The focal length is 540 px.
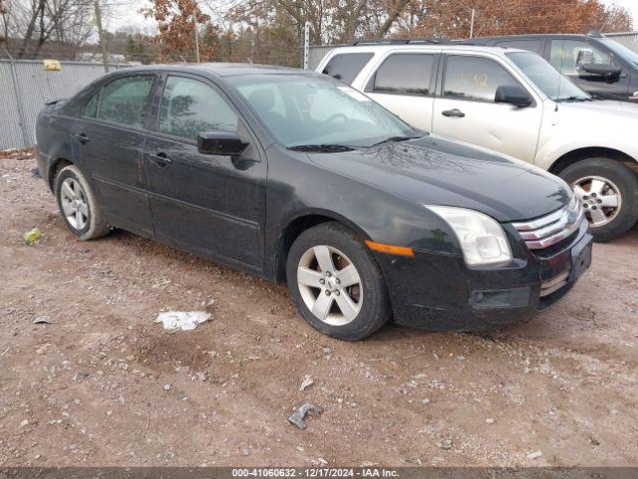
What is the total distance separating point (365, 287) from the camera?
10.1ft

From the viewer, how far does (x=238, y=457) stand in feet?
7.88

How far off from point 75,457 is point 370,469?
4.31 feet

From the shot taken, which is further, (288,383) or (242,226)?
(242,226)

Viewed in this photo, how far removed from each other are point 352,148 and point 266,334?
1.36 meters

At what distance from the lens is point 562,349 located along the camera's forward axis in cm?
327

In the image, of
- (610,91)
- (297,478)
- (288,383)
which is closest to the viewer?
(297,478)

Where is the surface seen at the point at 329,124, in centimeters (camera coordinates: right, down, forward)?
(8, -84, 392)

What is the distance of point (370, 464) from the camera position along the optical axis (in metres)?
2.37

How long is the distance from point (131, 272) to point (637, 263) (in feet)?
14.4

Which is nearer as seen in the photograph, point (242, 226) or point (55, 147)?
point (242, 226)

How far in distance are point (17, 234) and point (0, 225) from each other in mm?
399

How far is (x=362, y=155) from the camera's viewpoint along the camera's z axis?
348 cm

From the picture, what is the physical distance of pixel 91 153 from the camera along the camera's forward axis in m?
4.59

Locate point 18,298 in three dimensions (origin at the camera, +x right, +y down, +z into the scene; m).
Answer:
(-2.19, 0.43, 3.91)

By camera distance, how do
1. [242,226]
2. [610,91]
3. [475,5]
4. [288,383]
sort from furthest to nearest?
1. [475,5]
2. [610,91]
3. [242,226]
4. [288,383]

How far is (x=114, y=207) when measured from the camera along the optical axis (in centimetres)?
455

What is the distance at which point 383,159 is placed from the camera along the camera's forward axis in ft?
11.3

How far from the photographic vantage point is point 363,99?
455 cm

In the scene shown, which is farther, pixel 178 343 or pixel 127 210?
pixel 127 210

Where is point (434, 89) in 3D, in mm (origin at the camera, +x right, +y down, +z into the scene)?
(1355, -1748, 6268)

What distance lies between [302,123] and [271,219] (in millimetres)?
801

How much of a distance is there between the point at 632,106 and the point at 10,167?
9065 mm
